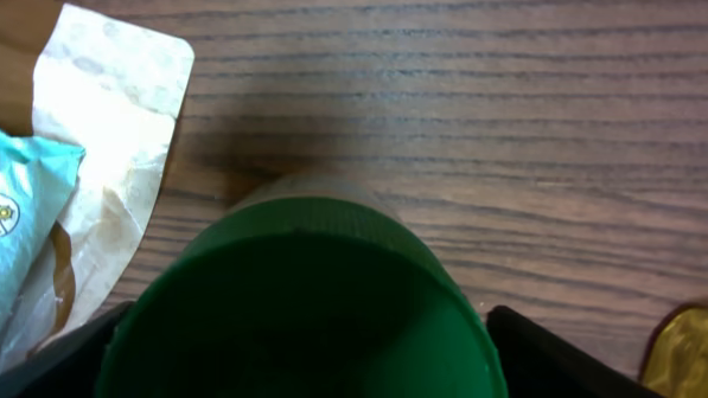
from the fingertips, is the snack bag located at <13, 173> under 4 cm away no
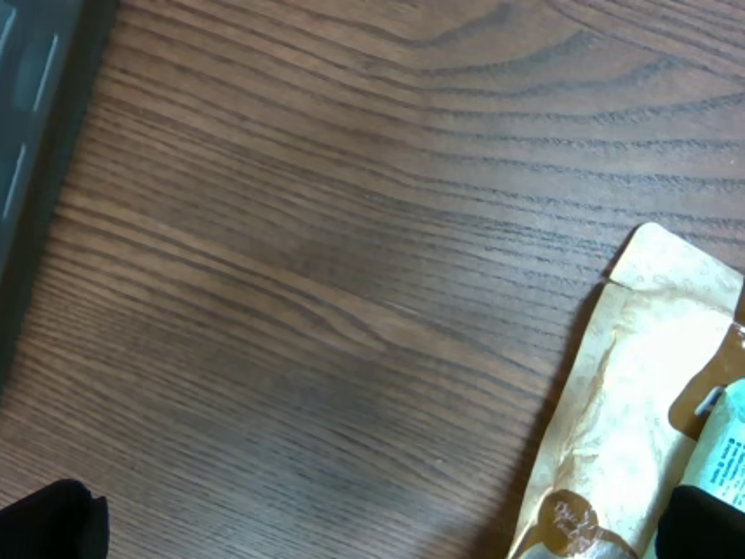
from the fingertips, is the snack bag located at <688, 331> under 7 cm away no
